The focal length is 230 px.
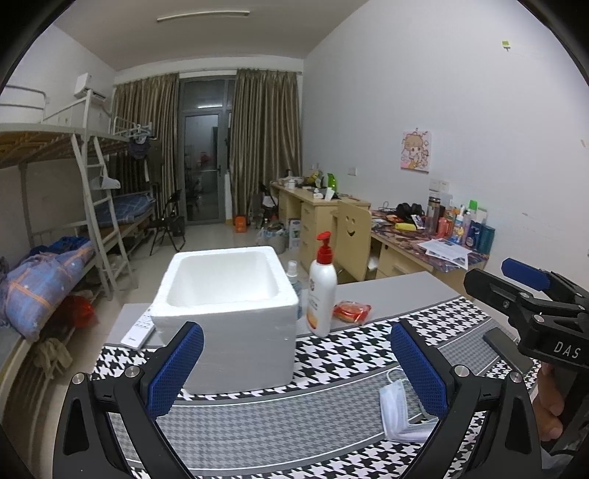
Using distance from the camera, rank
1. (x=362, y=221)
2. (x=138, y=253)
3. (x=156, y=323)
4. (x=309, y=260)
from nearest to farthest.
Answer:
(x=156, y=323)
(x=362, y=221)
(x=309, y=260)
(x=138, y=253)

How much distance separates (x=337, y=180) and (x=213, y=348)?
8.617 feet

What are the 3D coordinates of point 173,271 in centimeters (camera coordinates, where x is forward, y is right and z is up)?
(29.8, -18.0, -2.2)

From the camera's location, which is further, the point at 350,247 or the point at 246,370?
the point at 350,247

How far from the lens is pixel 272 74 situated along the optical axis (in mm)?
2932

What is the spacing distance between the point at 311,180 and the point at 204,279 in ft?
8.99

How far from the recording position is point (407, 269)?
92.2cm

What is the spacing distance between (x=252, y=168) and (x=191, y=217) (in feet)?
4.54

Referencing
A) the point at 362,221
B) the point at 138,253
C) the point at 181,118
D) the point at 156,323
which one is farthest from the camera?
the point at 181,118

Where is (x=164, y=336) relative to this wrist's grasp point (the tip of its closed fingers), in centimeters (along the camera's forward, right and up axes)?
(8.8, -15.2, -5.8)

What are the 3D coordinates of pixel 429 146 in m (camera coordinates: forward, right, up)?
(1.232, 0.916, 0.756)

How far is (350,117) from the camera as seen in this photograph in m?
2.09

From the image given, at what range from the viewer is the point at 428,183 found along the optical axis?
132.1 centimetres

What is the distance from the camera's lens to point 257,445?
213 millimetres

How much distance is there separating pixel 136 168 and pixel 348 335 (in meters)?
3.93

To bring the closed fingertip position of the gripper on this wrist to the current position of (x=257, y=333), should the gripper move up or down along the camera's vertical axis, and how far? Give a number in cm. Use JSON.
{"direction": "down", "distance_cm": 5.4}

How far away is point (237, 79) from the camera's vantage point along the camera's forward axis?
2789 millimetres

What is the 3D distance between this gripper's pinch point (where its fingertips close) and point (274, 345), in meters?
0.16

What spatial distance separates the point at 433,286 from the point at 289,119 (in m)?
3.69

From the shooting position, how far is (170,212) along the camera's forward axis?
3.12 meters

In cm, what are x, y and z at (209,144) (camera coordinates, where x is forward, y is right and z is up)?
(329.7, -146.1, 189.1)

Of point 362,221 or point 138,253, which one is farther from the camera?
point 138,253

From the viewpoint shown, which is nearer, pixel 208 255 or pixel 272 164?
pixel 208 255

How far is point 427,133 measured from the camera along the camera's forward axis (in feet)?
4.00

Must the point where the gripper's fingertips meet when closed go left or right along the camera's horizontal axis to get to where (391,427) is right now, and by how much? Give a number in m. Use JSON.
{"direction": "right", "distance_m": 0.125}

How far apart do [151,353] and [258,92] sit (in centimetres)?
395.1

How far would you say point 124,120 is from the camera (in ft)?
7.30
